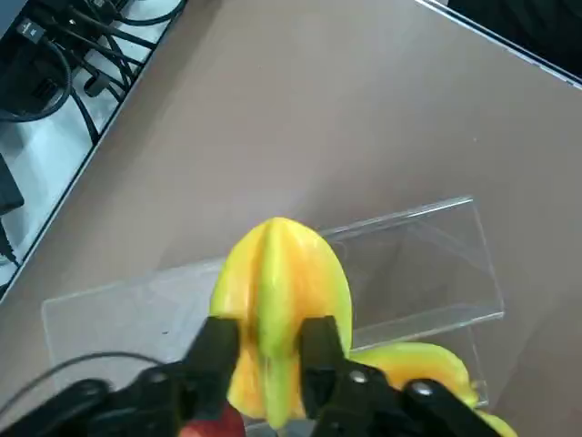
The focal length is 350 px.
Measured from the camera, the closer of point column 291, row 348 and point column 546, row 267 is point column 291, row 348.
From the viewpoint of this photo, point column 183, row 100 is 39 centimetres away.
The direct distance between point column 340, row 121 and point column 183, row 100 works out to 17 centimetres.
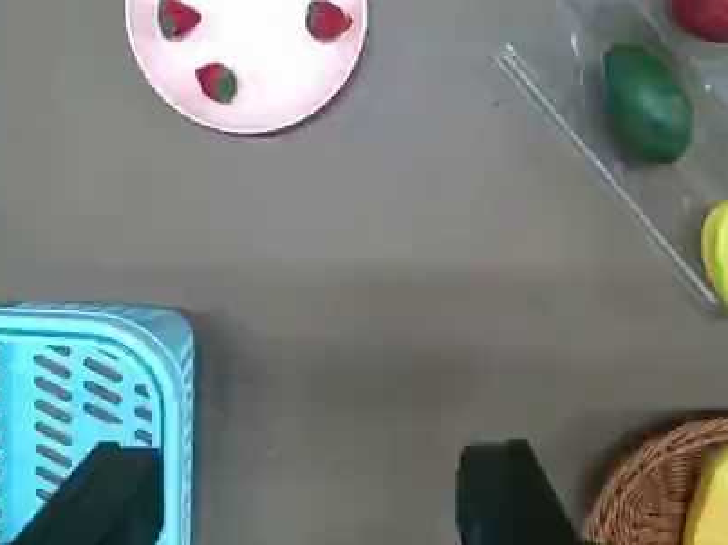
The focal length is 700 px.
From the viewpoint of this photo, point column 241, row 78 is 59 centimetres away.
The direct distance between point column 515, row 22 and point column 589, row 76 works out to 8 centimetres.
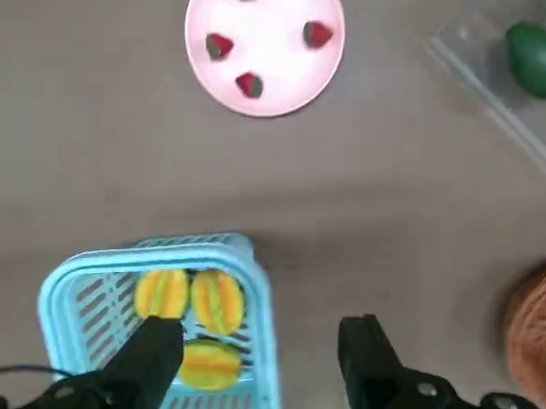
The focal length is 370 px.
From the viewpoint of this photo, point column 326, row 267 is 54 centimetres away.
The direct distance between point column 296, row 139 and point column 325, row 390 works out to 41 centimetres.
